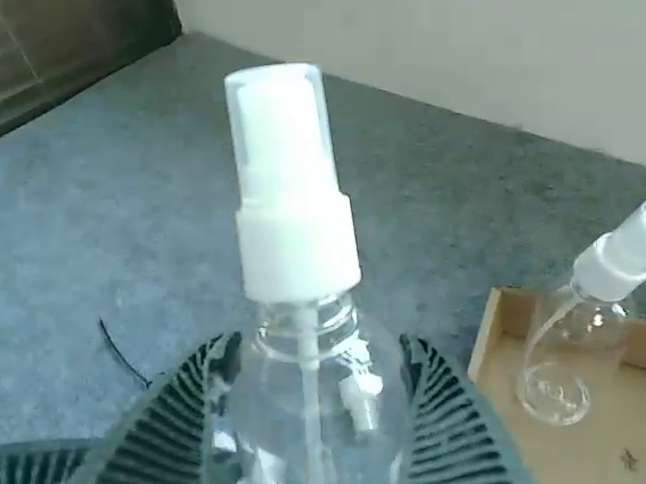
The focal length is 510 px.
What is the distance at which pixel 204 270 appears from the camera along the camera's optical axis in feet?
1.266

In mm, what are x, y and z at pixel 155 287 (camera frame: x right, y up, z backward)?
(-123, -34, -381)

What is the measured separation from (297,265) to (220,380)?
0.104 ft

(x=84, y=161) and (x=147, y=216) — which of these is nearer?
(x=147, y=216)

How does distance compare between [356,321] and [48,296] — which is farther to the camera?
[48,296]

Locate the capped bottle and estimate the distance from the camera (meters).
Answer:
(579, 338), 0.226 meters

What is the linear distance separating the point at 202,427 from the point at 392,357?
0.041 m

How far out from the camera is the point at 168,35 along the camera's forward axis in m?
0.686

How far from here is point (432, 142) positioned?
1.485 ft

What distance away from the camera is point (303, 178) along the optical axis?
95 millimetres

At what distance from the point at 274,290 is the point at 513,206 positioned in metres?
0.329

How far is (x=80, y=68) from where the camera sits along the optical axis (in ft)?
2.065

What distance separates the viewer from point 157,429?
0.089 meters

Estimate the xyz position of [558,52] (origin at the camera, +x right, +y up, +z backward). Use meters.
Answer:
(0.180, 0.144, -0.390)

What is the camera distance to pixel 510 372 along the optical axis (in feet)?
0.967

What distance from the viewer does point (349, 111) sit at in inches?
19.79

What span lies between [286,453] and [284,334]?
0.079 feet

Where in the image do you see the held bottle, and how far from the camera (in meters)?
[294, 236], 0.095 meters

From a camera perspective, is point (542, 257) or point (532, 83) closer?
point (542, 257)
